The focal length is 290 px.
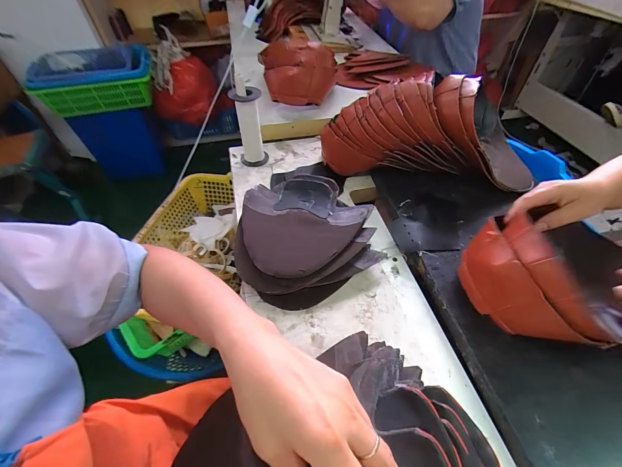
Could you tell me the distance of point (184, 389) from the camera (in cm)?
47.8

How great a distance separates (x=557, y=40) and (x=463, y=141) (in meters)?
2.304

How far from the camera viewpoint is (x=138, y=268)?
308 mm

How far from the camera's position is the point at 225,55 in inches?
63.47

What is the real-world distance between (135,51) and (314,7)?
0.969 meters

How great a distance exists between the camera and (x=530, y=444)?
11.64 inches

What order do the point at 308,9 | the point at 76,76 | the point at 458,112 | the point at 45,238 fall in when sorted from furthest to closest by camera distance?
the point at 76,76, the point at 308,9, the point at 458,112, the point at 45,238

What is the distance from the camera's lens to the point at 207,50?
1611 millimetres

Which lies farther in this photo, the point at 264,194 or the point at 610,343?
the point at 264,194

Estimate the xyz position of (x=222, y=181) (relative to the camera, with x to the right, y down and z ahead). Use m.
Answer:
(-0.281, -0.163, 0.917)

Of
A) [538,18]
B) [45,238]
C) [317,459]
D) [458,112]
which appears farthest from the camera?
[538,18]

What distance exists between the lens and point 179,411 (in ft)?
1.423

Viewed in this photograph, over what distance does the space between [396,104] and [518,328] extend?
1.257ft

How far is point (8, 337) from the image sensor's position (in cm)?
19.3

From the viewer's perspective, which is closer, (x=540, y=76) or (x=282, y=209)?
(x=282, y=209)

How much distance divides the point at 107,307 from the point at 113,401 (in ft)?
0.803

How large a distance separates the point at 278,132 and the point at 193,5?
1.511 meters

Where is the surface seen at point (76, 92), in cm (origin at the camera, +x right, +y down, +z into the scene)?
(-108.0, -64.7, 133.2)

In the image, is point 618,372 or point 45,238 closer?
point 45,238

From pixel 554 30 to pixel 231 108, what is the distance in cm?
217.9

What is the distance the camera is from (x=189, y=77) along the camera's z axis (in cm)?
154.4

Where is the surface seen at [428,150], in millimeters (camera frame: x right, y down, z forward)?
(206, -146, 508)

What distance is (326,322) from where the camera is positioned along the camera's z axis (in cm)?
39.8
